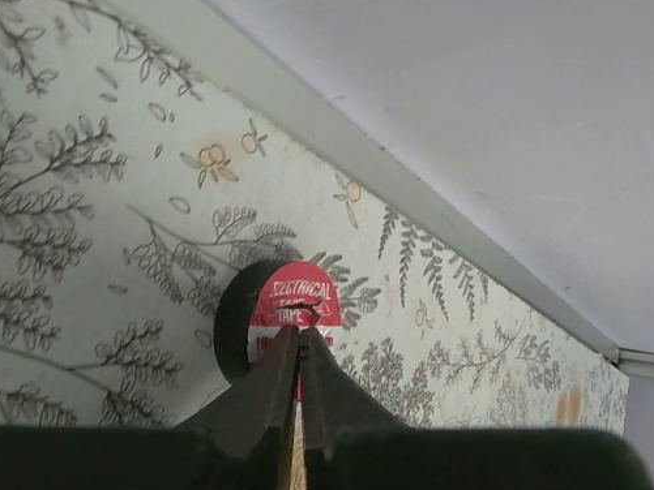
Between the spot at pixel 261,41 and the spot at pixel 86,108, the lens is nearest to the spot at pixel 86,108.
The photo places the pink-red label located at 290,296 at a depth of 140 millimeters.
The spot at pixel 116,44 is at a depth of 115 millimeters.
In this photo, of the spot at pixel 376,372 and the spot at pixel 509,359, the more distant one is the spot at pixel 509,359.
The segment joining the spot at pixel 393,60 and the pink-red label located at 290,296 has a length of 77 millimeters.
